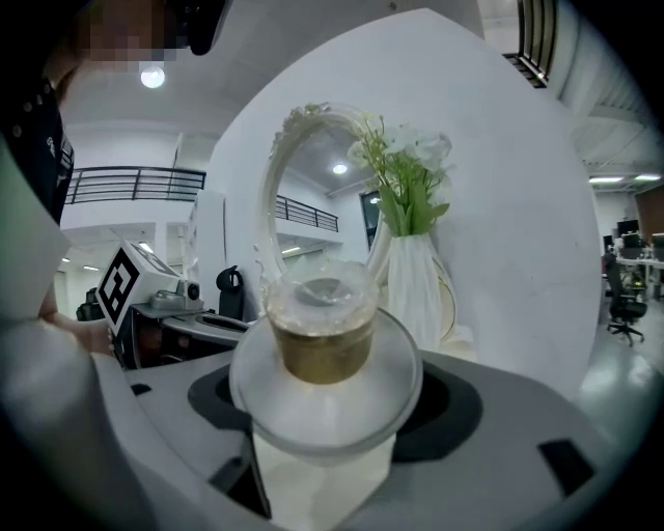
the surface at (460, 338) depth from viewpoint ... 0.219 m.
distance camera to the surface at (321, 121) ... 0.380 m.
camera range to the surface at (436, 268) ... 0.242 m.
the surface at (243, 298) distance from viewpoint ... 0.792 m.
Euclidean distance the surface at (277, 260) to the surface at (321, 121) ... 0.493 m.
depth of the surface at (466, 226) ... 0.240 m.
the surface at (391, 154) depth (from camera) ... 0.135 m.
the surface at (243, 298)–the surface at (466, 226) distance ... 0.959 m.
